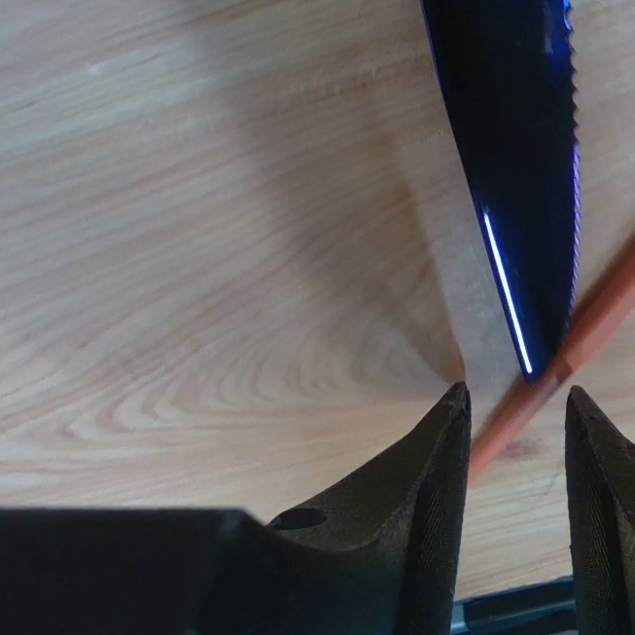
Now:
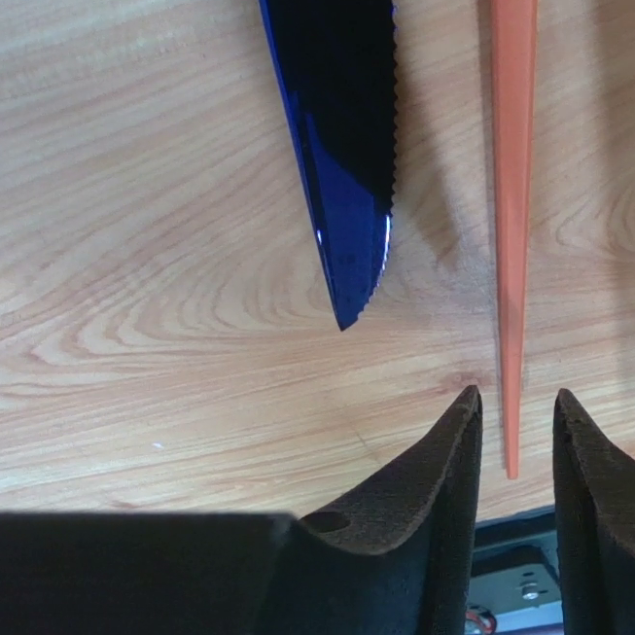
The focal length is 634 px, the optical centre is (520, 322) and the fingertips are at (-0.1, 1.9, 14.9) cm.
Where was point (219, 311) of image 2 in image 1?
[258, 386]
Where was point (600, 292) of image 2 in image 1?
out of view
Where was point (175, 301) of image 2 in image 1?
[214, 377]
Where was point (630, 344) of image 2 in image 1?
out of view
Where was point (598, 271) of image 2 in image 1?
out of view
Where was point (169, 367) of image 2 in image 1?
[205, 441]
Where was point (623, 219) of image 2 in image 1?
out of view
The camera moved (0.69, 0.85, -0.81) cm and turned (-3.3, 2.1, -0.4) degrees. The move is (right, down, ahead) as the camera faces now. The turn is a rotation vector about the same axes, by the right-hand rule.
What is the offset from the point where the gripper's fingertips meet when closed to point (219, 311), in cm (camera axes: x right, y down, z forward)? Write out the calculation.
Same point in image 1: (258, 386)
Lens distortion: small
Corrected for the turn = (258, 386) rotated by (3.3, -2.1, 0.4) degrees = (231, 348)
Disparity in y = 348 − 311 = 37 px
Pixels from centre = 348 − 322 = 26 px
Depth = (focal length × move down − pixels from centre × move ahead) ÷ disparity = (634 × 0.85 − 26 × (-0.81)) ÷ 37 = (538.9 − (-21.06)) ÷ 37 = 559.96 ÷ 37 = 15.1 cm
Right of the camera = (x − centre x) × depth ÷ focal length = (219 − 520) × 15.1 ÷ 634 = -7.2 cm
Down from the camera = (y − centre y) × depth ÷ focal length = (311 − 322) × 15.1 ÷ 634 = -0.3 cm
From the fingertips = (right, down, depth) − fingertips = (-7.2, -0.3, 15.1) − (-0.1, 1.9, 14.9) = (-7.1, -2.2, 0.2) cm
Between the fingers? no
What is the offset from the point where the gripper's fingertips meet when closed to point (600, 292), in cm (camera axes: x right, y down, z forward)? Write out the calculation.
Same point in image 1: out of view, so can't triangulate
Depth by eye ≈ 16.5 cm
Right of the camera = (x − centre x) × depth ÷ focal length = (600 − 520) × 16.5 ÷ 634 = 2.1 cm
Down from the camera = (y − centre y) × depth ÷ focal length = (292 − 322) × 16.5 ÷ 634 = -0.8 cm
From the fingertips = (right, down, depth) − fingertips = (2.1, -0.8, 16.5) − (-0.1, 1.9, 14.9) = (2.2, -2.7, 1.6) cm
Between the fingers? no
